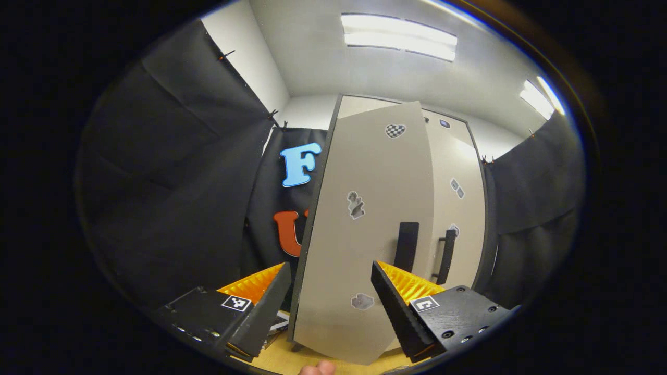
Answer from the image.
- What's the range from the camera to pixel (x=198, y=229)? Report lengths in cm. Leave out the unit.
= 39.3
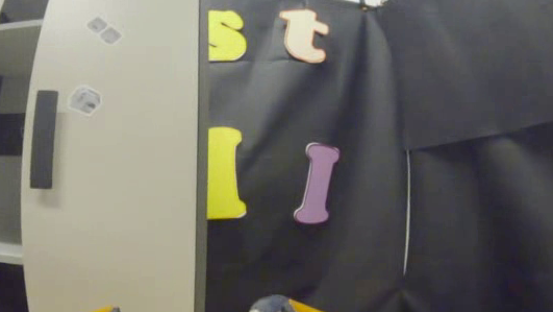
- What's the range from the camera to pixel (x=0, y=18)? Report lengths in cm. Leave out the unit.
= 53.1
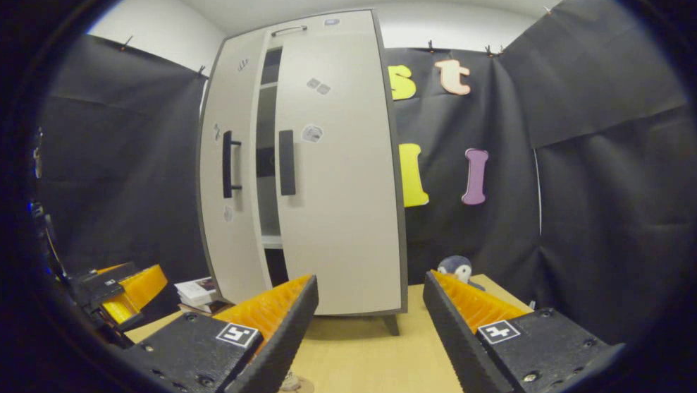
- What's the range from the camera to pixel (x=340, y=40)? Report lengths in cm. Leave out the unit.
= 46.8
